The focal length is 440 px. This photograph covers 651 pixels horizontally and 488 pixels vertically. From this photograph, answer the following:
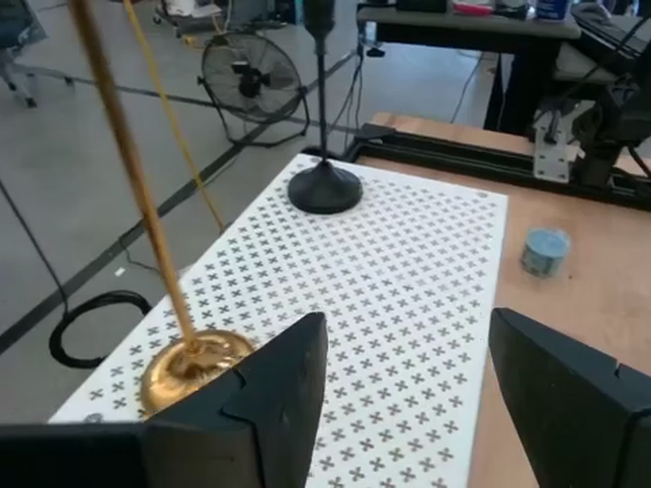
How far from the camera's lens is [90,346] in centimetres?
151.8

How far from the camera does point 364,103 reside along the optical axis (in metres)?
2.938

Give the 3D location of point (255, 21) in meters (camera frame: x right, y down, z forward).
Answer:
(-0.675, -2.194, 4.393)

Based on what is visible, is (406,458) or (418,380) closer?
(406,458)

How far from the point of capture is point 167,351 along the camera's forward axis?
0.873ft

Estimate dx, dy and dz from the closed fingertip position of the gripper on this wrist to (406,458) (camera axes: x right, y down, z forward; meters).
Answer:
(0.022, 0.090, 0.112)

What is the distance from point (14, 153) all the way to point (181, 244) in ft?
4.278

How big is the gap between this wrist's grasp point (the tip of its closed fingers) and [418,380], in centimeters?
16.3

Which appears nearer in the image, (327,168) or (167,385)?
(167,385)

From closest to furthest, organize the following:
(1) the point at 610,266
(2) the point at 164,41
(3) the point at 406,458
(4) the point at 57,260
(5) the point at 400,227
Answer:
(3) the point at 406,458 < (5) the point at 400,227 < (1) the point at 610,266 < (4) the point at 57,260 < (2) the point at 164,41

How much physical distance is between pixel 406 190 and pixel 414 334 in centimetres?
17.1

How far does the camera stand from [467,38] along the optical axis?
0.906 meters

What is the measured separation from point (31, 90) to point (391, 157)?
3363mm

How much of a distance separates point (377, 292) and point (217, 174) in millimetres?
2174

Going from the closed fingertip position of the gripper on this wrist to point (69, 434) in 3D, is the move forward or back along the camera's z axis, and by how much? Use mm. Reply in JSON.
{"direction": "back", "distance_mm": 71}

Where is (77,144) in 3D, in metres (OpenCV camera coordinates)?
(-1.381, -0.559, 2.585)

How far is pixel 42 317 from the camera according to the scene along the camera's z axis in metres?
1.617

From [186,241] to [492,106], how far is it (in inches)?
52.81

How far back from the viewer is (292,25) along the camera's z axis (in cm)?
433.3

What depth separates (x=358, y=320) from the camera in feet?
0.960

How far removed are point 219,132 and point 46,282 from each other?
4.350 ft

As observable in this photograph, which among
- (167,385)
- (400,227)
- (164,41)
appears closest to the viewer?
(167,385)

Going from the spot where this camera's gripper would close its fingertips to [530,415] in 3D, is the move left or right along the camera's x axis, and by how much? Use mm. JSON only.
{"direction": "right", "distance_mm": 20}

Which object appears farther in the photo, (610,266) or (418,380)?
(610,266)

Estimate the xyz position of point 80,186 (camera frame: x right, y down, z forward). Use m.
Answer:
(-1.192, -0.282, 2.255)

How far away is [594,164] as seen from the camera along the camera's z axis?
2.012ft

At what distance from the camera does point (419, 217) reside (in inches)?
14.89
